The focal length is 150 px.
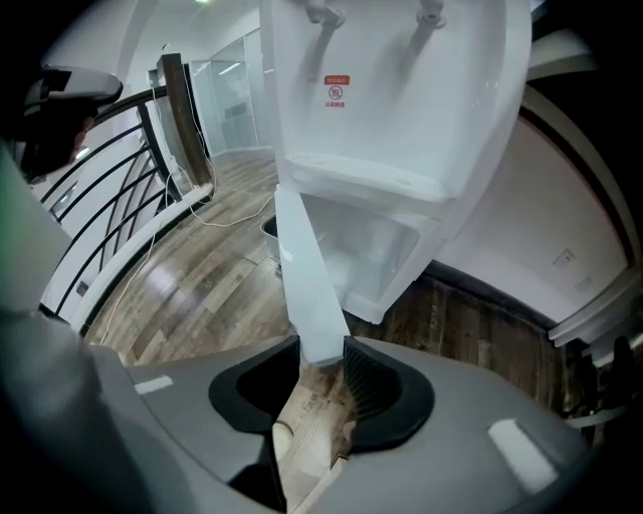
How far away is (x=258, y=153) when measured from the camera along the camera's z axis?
7.379ft

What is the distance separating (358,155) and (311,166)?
0.071 metres

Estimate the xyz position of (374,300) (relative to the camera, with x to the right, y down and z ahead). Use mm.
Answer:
(168, 125, 471)

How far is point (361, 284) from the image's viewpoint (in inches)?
19.85

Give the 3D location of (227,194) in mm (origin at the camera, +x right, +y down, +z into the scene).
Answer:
(-843, -606, 1145)

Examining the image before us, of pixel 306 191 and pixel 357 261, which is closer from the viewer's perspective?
pixel 306 191

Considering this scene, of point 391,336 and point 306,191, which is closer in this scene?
point 306,191

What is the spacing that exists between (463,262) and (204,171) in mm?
1859

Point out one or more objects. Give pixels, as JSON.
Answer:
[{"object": "black railing", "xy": [121, 201]}, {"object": "white water dispenser", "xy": [402, 90]}]

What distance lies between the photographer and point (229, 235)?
784mm

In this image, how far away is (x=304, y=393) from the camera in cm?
35.6

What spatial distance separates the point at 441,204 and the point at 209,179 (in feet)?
5.386

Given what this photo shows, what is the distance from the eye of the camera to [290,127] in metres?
0.178

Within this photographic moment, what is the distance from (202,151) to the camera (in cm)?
89.2

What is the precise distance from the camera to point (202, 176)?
100.6cm

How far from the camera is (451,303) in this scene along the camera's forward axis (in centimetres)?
51.5

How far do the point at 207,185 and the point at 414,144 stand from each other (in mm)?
1579
